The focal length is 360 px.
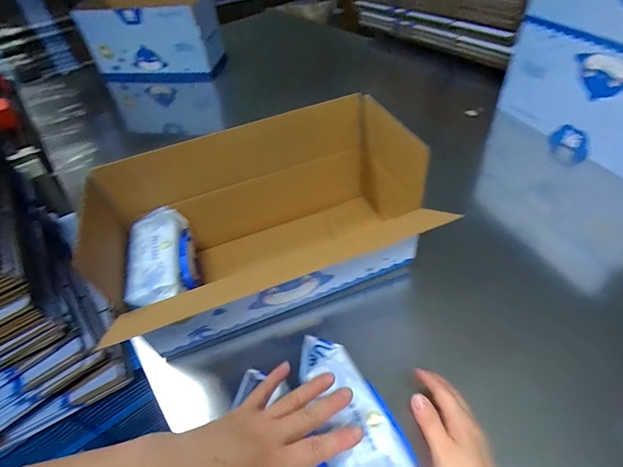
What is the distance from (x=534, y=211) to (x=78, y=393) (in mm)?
1150

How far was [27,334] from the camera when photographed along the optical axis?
1.838 ft

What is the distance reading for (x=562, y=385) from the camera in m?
0.648

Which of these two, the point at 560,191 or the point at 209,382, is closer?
the point at 209,382

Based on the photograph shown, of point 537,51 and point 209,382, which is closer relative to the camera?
point 209,382

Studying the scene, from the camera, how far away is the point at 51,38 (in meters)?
2.027

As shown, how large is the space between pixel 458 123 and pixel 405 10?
16.04 inches

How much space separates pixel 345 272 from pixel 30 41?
8.009 feet

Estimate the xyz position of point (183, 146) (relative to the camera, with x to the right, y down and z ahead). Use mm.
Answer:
(-189, -128, 531)

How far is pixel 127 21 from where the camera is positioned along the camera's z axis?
3.501 feet

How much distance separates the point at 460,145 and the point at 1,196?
4.142ft

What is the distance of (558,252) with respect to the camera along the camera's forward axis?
0.921 metres

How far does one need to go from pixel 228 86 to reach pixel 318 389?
1318 millimetres

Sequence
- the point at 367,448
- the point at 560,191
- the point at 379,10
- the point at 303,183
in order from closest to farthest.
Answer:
1. the point at 367,448
2. the point at 303,183
3. the point at 560,191
4. the point at 379,10

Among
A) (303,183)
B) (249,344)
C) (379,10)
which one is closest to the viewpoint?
(249,344)

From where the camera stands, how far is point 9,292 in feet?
1.688

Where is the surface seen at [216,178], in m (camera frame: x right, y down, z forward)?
(-0.167, -0.098, 0.632)

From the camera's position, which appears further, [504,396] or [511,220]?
[511,220]

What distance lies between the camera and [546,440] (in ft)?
2.096

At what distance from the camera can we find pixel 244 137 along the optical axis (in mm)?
580

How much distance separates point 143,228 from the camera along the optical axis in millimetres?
537

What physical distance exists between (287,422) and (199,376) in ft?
1.040

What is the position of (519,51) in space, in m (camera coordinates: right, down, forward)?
(0.466, -0.408, 0.807)
